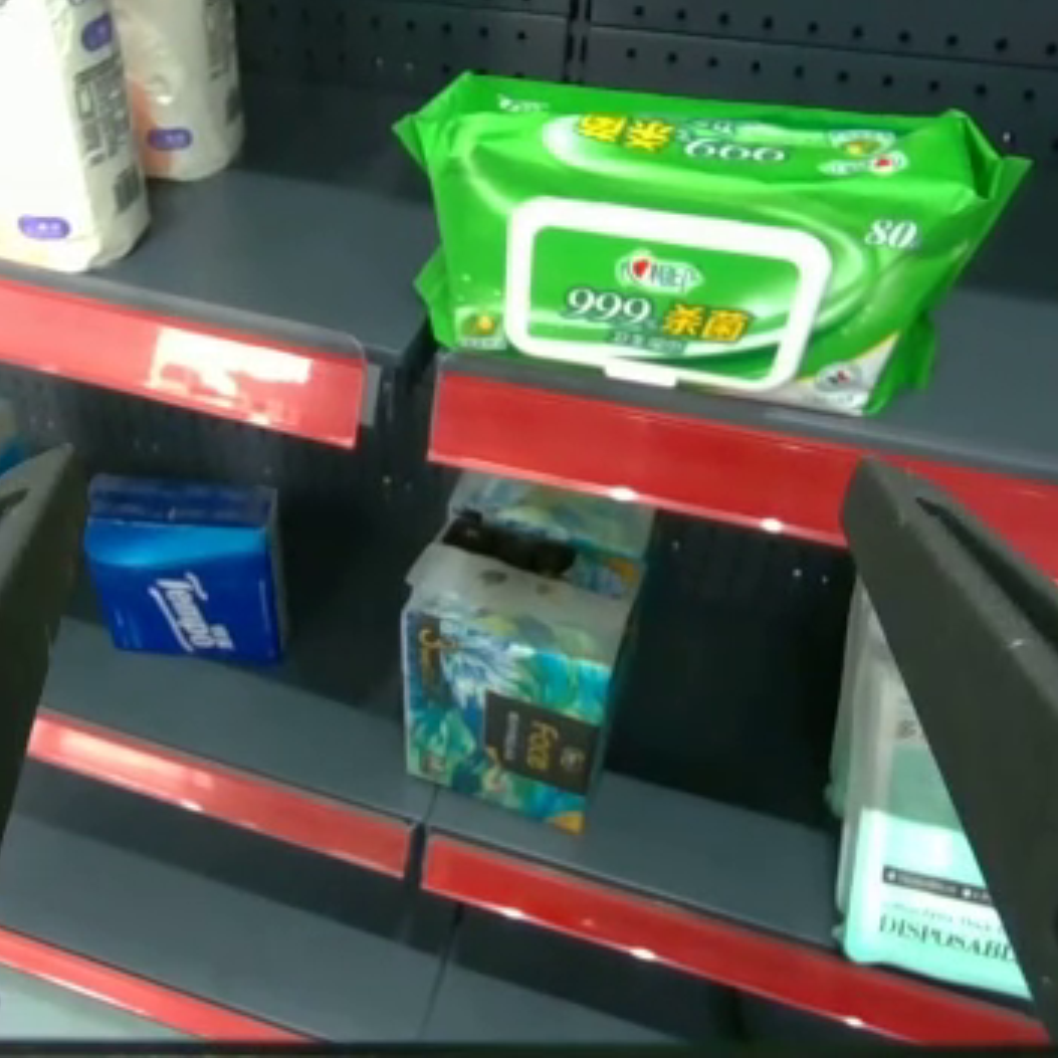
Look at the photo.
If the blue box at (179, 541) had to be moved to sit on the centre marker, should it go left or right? right
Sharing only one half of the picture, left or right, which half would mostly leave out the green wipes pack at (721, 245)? left
